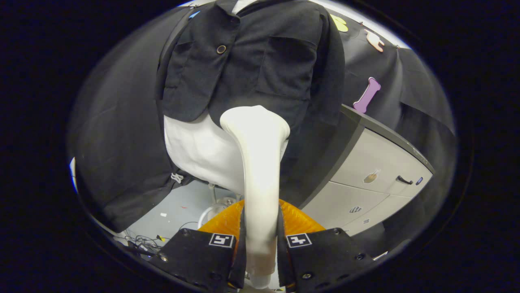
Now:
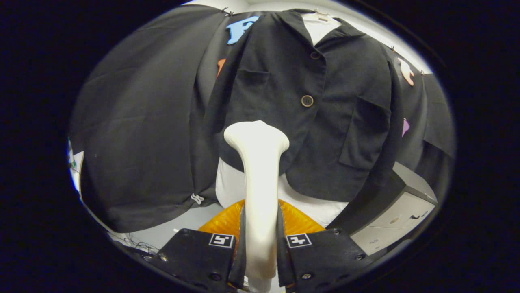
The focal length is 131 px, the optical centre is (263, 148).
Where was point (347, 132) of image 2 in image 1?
[261, 63]
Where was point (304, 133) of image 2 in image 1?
[218, 72]
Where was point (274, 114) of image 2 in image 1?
[196, 66]
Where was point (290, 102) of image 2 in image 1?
[208, 54]
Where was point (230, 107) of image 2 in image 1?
[167, 72]
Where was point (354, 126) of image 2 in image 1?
[268, 58]
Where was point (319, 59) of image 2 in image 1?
[236, 20]
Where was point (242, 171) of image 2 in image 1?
[177, 119]
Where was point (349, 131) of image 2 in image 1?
[263, 62]
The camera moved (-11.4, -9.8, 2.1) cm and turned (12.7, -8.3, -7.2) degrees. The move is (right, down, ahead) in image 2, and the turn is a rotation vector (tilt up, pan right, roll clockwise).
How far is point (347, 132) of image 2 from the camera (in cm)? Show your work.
In image 1: (261, 63)
Lens distortion: too large to triangulate
Estimated depth ≈ 21.0 cm
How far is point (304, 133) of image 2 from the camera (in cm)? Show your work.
In image 1: (218, 72)
Lens distortion: too large to triangulate
Estimated depth ≈ 23.5 cm
